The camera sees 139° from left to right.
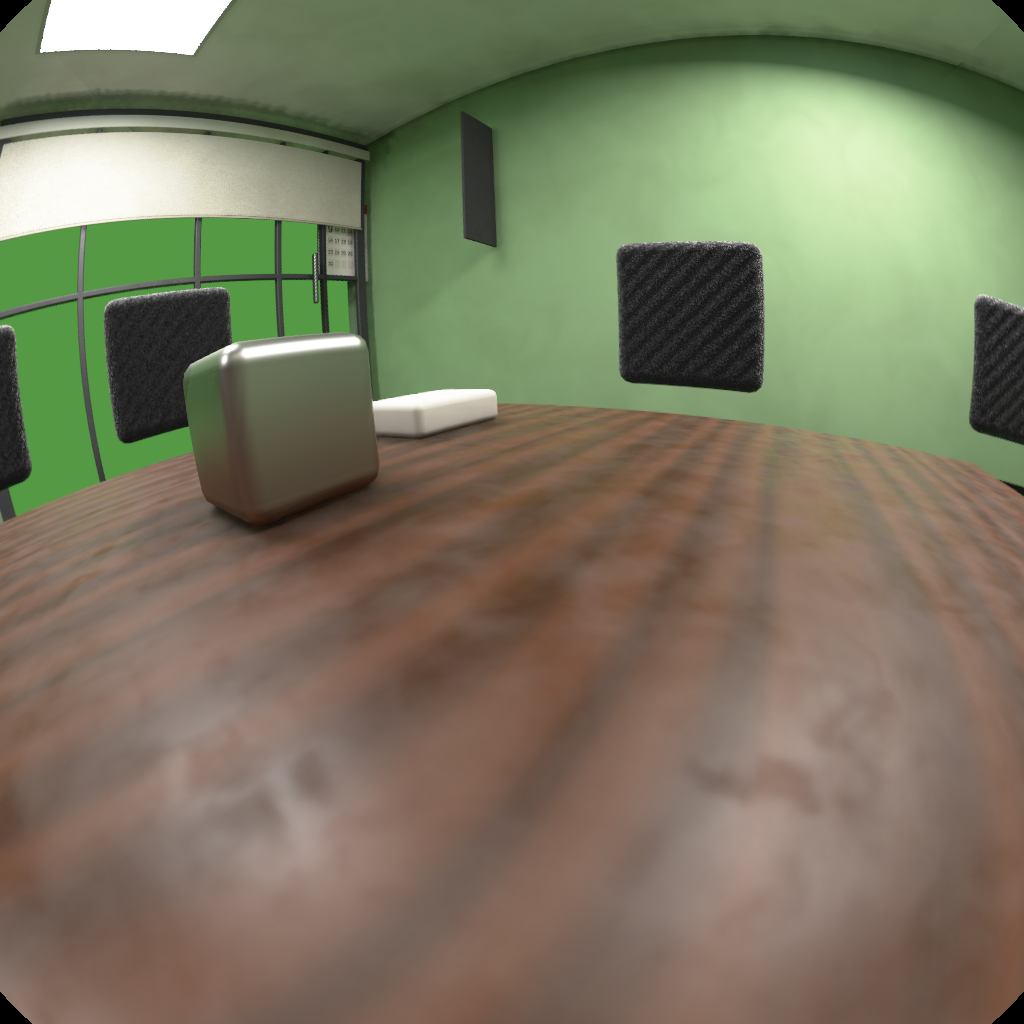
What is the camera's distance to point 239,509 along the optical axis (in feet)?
0.816

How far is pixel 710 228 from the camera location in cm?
151.9

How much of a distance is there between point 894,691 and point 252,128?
3.274 meters

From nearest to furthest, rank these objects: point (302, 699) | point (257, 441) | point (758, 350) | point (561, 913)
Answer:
point (561, 913), point (302, 699), point (257, 441), point (758, 350)

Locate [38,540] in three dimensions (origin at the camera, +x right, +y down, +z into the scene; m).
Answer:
(-0.514, 0.031, 0.248)

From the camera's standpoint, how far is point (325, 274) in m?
2.323

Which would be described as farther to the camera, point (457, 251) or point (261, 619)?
point (457, 251)

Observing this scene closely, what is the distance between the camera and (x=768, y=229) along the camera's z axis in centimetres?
137.4

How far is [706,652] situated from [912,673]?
3.48 inches

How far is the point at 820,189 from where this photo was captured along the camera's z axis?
1.146m

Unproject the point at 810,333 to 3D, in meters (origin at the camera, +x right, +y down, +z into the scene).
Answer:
(1.342, -0.802, 1.453)

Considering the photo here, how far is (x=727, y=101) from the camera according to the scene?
116.2 centimetres

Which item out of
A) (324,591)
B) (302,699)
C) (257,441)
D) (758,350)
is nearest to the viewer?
(302,699)

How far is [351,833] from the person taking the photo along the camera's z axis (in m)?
0.076

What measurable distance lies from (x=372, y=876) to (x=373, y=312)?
3296 mm

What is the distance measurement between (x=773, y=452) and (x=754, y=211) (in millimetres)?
1812

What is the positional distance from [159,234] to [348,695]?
287.2 cm

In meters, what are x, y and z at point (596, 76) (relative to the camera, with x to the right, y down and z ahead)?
(0.464, -2.390, 1.401)

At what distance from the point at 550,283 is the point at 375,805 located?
237.2 centimetres

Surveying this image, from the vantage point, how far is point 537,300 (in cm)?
212.5

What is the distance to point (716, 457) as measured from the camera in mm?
398

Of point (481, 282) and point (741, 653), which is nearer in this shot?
point (741, 653)

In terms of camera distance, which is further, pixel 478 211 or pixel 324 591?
pixel 478 211
